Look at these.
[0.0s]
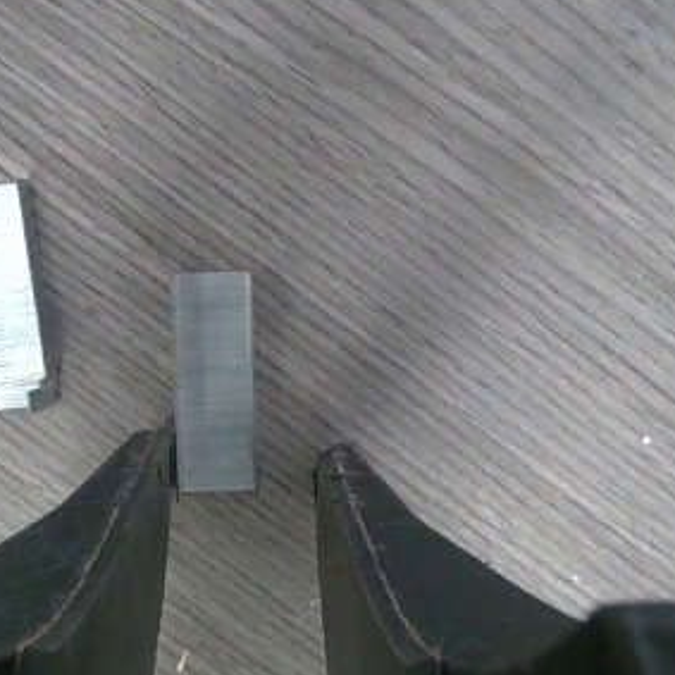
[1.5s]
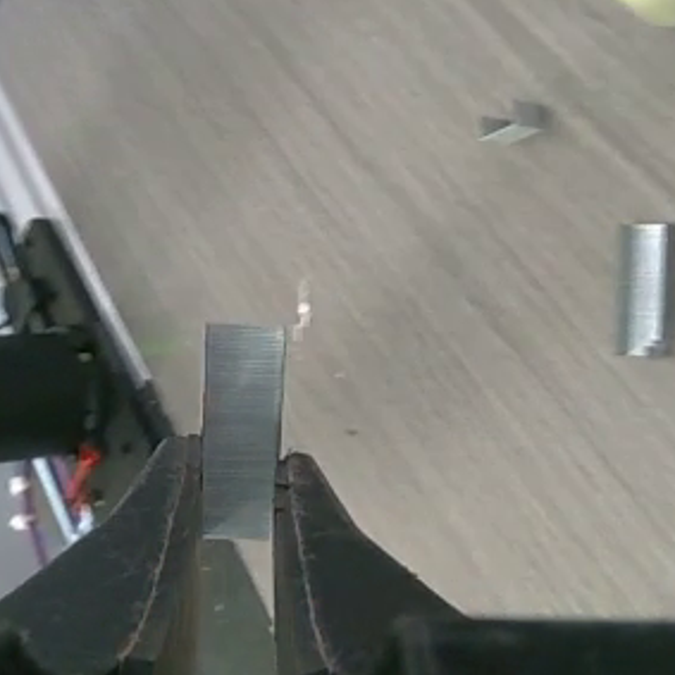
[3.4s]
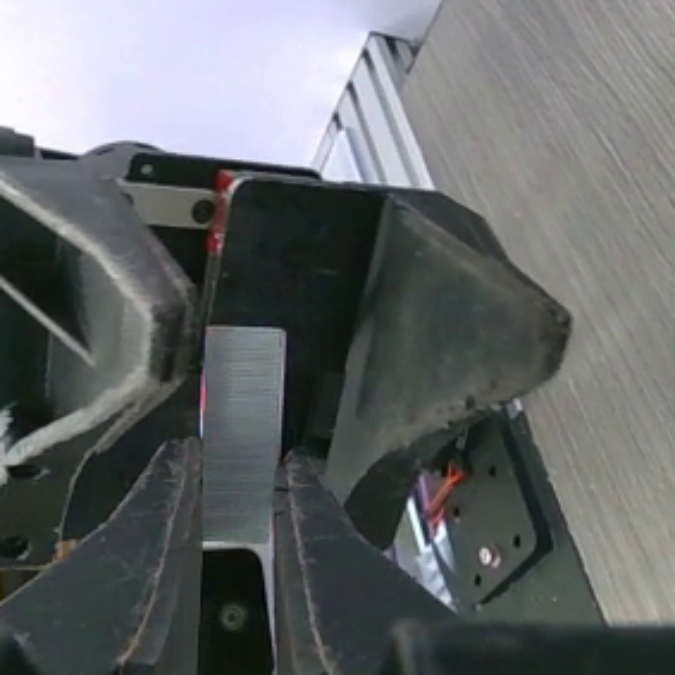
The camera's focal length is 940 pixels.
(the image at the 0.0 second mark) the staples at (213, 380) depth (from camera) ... 15.0 cm.
